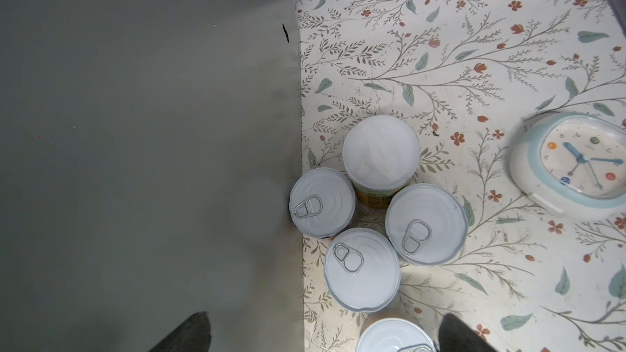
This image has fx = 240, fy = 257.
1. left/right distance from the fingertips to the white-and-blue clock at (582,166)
Approximately 0.27 m to the right.
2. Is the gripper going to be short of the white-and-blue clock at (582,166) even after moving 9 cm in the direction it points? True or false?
True
